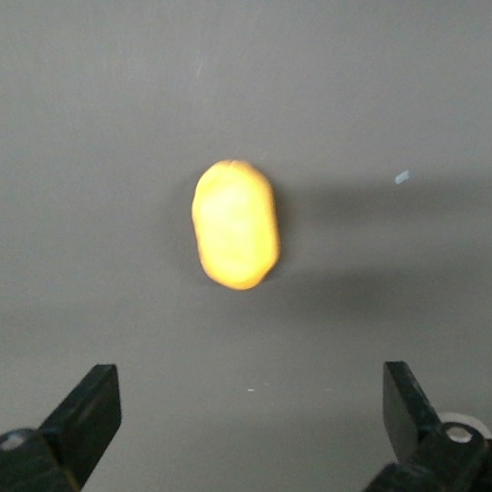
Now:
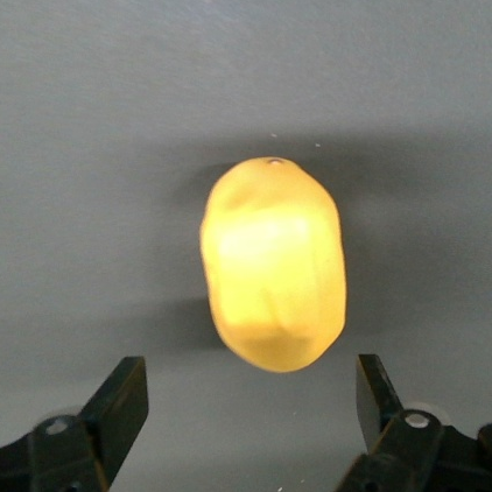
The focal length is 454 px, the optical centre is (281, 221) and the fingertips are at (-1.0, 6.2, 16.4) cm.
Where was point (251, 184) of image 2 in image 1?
[219, 174]
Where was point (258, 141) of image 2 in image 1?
[228, 152]
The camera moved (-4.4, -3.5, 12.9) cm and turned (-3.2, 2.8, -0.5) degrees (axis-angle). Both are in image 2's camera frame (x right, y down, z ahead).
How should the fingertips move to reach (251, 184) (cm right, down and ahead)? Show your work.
In image 1: (219, 174)
Lens distortion: small
With the camera's turn undone = (219, 174) rotated by (3.2, -2.8, 0.5) degrees = (196, 147)
Disparity in x = 196 − 251 = -55 px
Pixels from centre = 196 − 281 = -85 px
Depth = (focal length × move right − pixels from centre × move ahead) ÷ disparity = (454 × (-4.4) − (-85) × 12.9) ÷ (-55) = (-1997.6 − (-1096.5)) ÷ (-55) = -901.1 ÷ (-55) = 16.4 cm
Right of the camera = (x − centre x) × depth ÷ focal length = (251 − 281) × 16.4 ÷ 454 = -1.1 cm
Down from the camera = (y − centre y) × depth ÷ focal length = (184 − 221) × 16.4 ÷ 454 = -1.3 cm
Offset = (right, down, depth) − fingertips = (-1.1, -1.3, 16.4) − (-1.0, 6.2, 16.4) = (-0.1, -7.5, 0.0) cm
Between the fingers? no
